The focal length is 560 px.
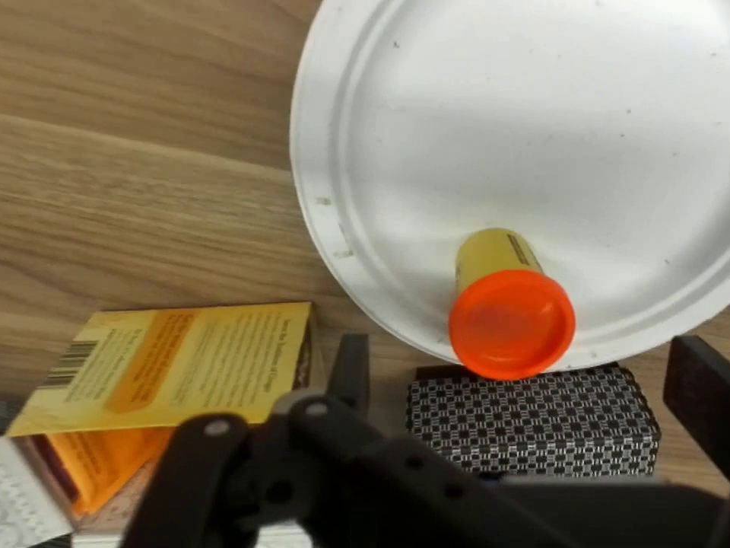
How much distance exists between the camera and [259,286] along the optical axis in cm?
28.2

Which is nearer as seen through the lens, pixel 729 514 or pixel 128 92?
pixel 729 514

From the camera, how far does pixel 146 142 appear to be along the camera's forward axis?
24.6 cm

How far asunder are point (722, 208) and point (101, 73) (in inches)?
10.54

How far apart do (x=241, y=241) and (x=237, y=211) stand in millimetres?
16

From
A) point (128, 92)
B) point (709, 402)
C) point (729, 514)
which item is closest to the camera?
point (729, 514)

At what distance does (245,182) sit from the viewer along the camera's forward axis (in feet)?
0.827

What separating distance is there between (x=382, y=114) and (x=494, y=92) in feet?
0.151

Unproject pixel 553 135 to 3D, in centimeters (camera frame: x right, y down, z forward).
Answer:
(7.9, -5.8, 22.8)

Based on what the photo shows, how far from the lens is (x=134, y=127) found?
0.797 feet

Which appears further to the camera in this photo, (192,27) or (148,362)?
(148,362)

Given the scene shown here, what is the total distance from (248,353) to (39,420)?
0.083 metres

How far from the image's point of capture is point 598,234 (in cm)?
25.1

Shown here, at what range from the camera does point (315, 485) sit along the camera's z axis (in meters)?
0.116

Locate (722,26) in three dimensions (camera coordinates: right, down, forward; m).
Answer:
(0.134, -0.093, 0.199)

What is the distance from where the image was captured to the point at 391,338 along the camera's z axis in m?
0.295

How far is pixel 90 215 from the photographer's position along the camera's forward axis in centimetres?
26.7

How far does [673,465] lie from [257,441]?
12.59 inches

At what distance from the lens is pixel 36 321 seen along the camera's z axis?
303 mm

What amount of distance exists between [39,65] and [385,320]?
6.83 inches

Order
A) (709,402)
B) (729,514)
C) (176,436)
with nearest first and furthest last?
(729,514), (176,436), (709,402)

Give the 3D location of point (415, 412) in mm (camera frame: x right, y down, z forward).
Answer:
(25, 68, 273)

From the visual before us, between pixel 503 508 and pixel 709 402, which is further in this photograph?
pixel 709 402
